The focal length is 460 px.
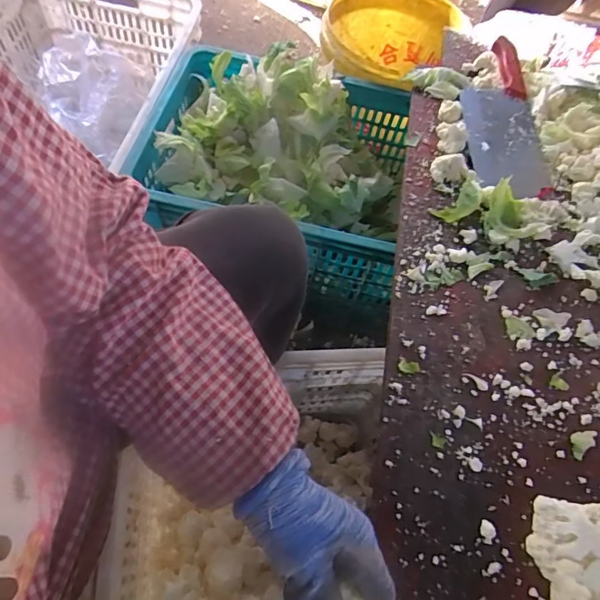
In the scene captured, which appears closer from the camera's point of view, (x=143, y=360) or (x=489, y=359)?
(x=143, y=360)

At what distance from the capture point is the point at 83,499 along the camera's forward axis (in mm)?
314

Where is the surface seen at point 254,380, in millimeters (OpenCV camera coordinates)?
(-31, 54, 309)

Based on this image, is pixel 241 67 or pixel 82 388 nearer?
pixel 82 388

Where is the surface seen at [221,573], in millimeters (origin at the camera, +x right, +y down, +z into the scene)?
(-89, 311, 524)

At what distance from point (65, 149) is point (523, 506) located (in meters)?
0.443

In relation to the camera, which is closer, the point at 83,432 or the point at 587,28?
the point at 83,432

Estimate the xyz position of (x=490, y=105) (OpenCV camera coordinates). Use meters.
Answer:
(0.259, -0.264, 0.628)

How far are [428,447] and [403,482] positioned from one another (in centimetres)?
4.0

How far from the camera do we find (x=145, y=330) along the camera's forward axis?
298mm

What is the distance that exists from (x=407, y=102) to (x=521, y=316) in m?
0.410

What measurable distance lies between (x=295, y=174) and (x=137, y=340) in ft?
1.732

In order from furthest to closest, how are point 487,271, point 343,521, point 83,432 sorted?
point 487,271 → point 83,432 → point 343,521

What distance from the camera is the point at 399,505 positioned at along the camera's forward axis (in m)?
0.394

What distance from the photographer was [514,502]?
1.326 feet

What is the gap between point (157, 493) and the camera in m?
0.622

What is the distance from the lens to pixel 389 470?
16.02 inches

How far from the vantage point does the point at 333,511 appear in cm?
29.4

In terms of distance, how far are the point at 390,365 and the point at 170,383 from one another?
24.0cm

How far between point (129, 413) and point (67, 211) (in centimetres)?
13.7

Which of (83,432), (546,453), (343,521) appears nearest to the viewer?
(343,521)

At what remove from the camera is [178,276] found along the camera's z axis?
1.035ft

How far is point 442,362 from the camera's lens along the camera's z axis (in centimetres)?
46.1
